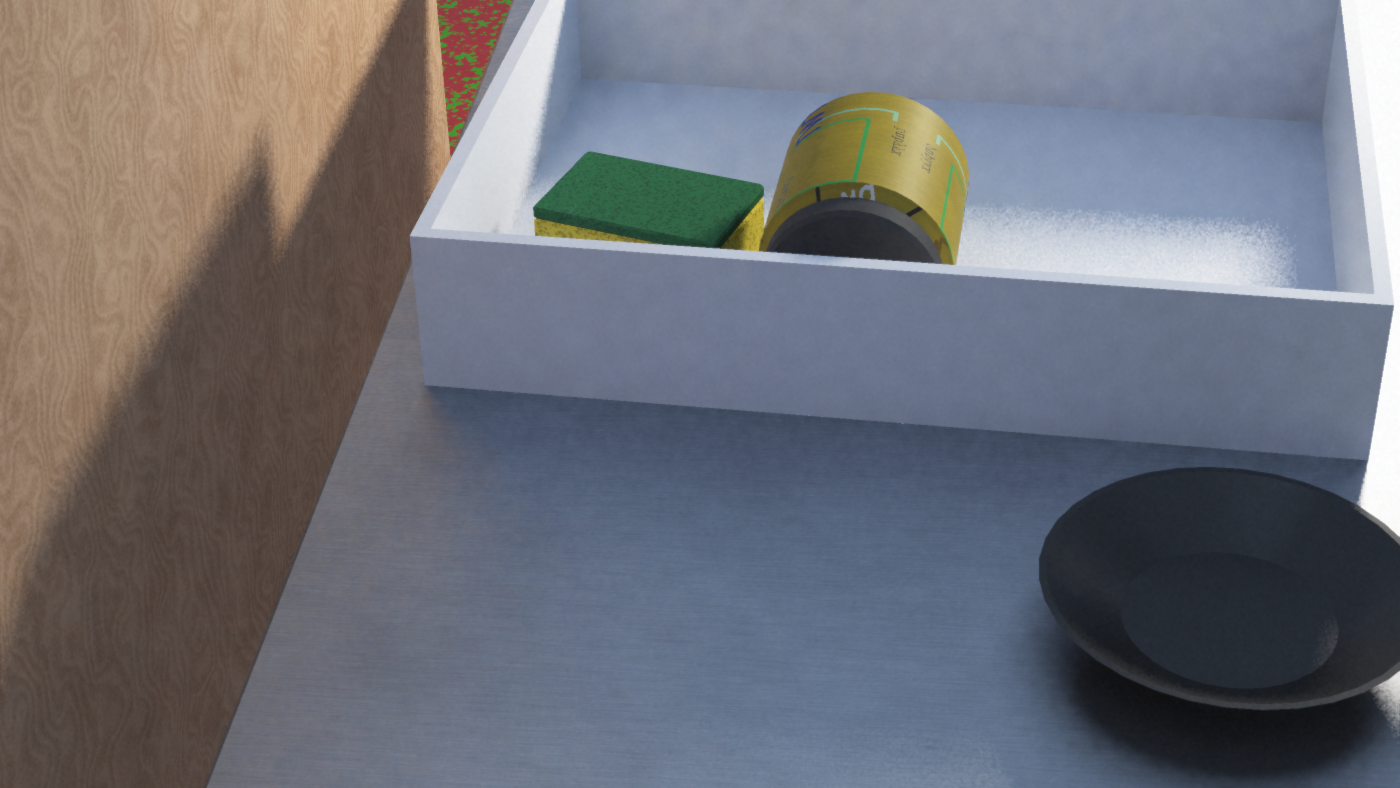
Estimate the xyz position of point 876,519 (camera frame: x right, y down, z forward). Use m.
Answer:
(0.070, 0.050, 0.961)

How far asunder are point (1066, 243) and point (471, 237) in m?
0.296

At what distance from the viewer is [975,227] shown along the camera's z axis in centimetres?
114.4

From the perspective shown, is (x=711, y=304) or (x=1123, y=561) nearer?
(x=1123, y=561)

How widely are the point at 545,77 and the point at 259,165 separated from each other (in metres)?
0.150

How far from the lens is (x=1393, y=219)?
1148 millimetres

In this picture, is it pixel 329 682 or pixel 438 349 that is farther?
pixel 438 349

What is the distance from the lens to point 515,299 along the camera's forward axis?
1.014m

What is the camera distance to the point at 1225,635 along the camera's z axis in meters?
0.891

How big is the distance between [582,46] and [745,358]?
1.055ft

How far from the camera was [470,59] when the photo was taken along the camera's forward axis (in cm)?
269.8

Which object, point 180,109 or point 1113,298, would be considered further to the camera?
point 180,109

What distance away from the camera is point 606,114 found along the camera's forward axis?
1248 mm

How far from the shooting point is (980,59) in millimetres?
1238

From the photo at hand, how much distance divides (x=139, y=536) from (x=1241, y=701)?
1.577 feet

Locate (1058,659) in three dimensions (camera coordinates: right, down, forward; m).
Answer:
(0.132, 0.098, 0.888)

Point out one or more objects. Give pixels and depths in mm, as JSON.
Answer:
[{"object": "plate", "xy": [1228, 587], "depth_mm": 914}]

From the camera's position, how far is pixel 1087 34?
1.220 meters
